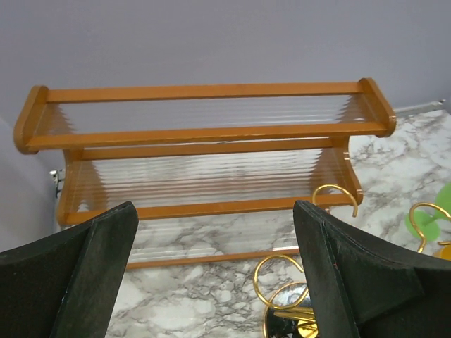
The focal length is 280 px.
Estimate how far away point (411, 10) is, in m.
0.575
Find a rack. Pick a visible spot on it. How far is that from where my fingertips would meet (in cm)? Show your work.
Where the fingertips would meet: at (214, 207), depth ≈ 14.9 cm
Rack: at (182, 151), depth ≈ 52.1 cm
Ahead = object depth - fingertip depth = 52.1 - 14.9 = 37.2 cm
Right of the fingertips ≈ -7.9 cm
Down from the fingertips ≈ -5.9 cm
Straight-line distance = sqrt(ahead^2 + right^2 + down^2) = sqrt(37.2^2 + (-7.9)^2 + (-5.9)^2) = 38.5 cm
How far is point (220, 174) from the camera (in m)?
0.674
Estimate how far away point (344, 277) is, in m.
0.086
